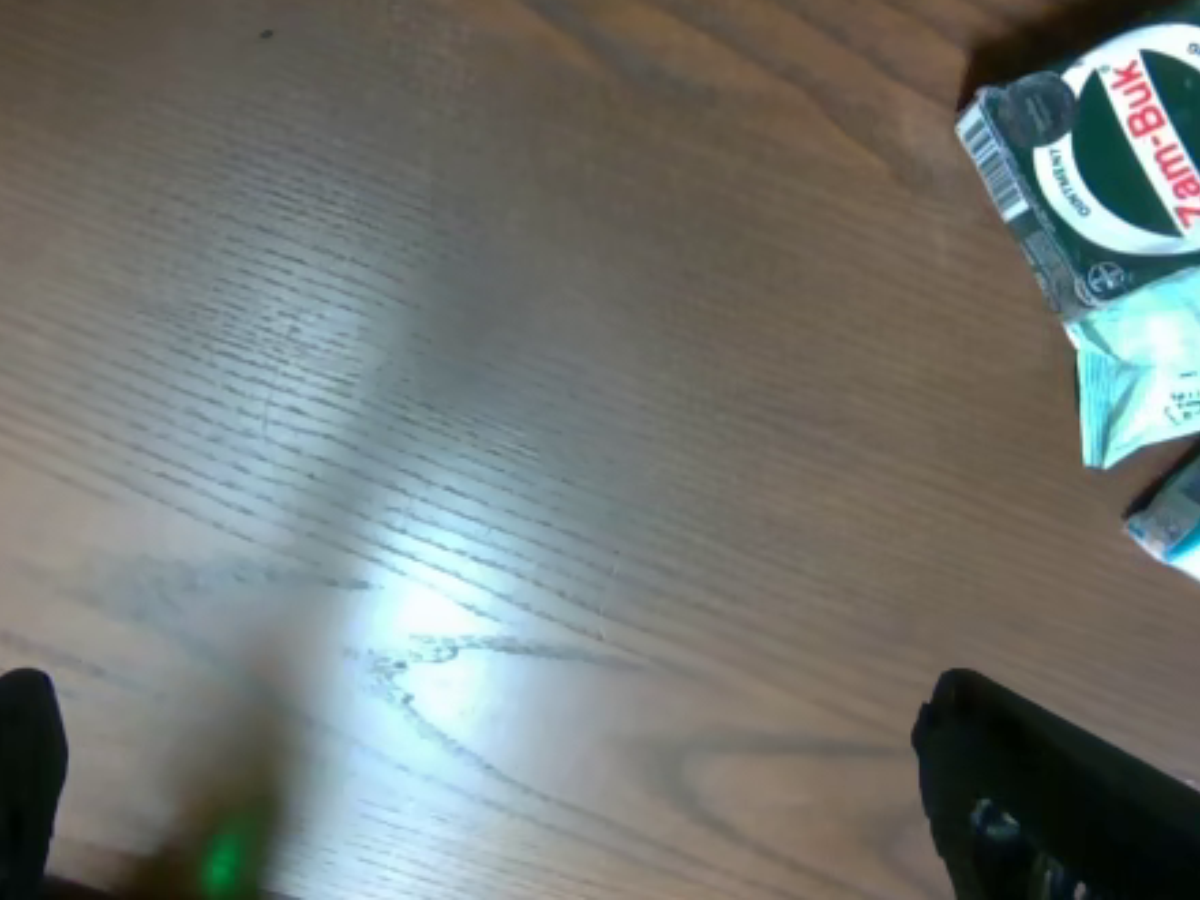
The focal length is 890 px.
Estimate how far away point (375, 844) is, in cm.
35.5
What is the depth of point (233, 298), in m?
0.267
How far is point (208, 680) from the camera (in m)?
0.324
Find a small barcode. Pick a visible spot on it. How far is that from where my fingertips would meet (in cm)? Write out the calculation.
Where the fingertips would meet: pixel (471, 724), depth ~ 9.5 cm
Small barcode: pixel (980, 140), depth ~ 23.0 cm
Forward = object depth - fingertip depth = 23.0 - 9.5 = 13.5 cm
Right of the fingertips ~ 13.2 cm
Down from the fingertips ~ -10.5 cm
Total distance = sqrt(forward**2 + right**2 + down**2) = sqrt(13.5**2 + 13.2**2 + (-10.5)**2) = 21.6 cm
